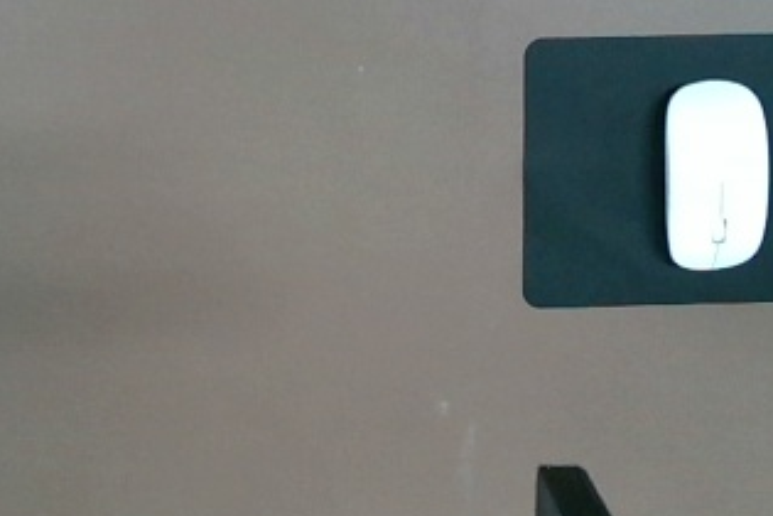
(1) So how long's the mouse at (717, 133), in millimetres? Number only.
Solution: 110
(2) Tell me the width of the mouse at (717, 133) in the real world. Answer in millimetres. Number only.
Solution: 60
